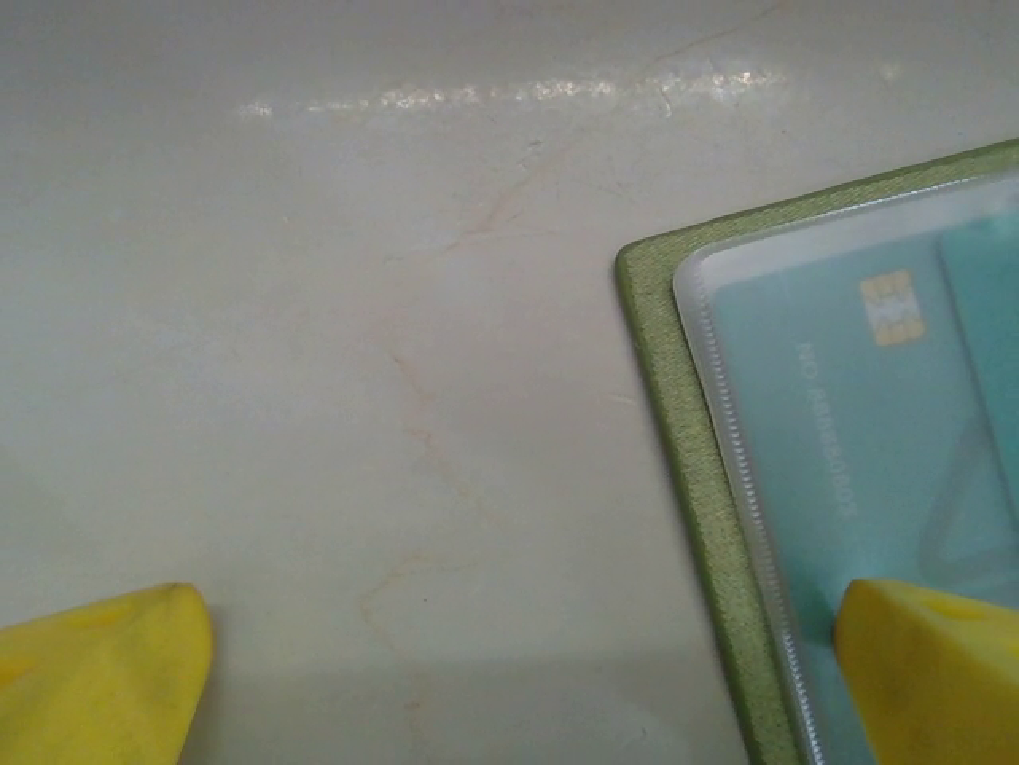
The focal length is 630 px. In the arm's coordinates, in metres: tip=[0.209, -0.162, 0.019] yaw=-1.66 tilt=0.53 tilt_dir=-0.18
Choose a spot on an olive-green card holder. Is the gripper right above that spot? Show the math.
Olive-green card holder: pixel (688, 431)
Where the gripper would land: (518, 602)
Offset right in the picture ~ 0.028 m
Offset up in the picture ~ 0.028 m
Picture right, in the arm's axes = (cos(yaw), sin(yaw)) = (cos(-1.66), sin(-1.66)) = (-0.089, -0.996)
Picture up, in the arm's axes = (-sin(yaw), cos(yaw)) = (0.996, -0.089)
Move = offset right * picture right + offset up * picture up = 0.028 * (-0.089, -0.996) + 0.028 * (0.996, -0.089) = (0.025, -0.030) m
Goal = tip + move = (0.209, -0.162) + (0.025, -0.030) = (0.234, -0.192) m
Distance to move = sqrt(0.025**2 + (-0.030)**2) = 0.039 m
Lined up (within 0.02 m)? 0.039 >= 0.02, so no
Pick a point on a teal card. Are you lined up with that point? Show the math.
Teal card: pixel (828, 431)
Where the gripper would land: (518, 602)
Offset right in the picture ~ 0.051 m
Offset up in the picture ~ 0.027 m
Picture right, in the arm's axes = (cos(yaw), sin(yaw)) = (cos(-1.66), sin(-1.66)) = (-0.089, -0.996)
Picture up, in the arm's axes = (-sin(yaw), cos(yaw)) = (0.996, -0.089)
Move = offset right * picture right + offset up * picture up = 0.051 * (-0.089, -0.996) + 0.027 * (0.996, -0.089) = (0.022, -0.053) m
Goal = tip + move = (0.209, -0.162) + (0.022, -0.053) = (0.231, -0.215) m
Distance to move = sqrt(0.022**2 + (-0.053)**2) = 0.057 m
Lined up (within 0.02 m)? 0.057 >= 0.02, so no
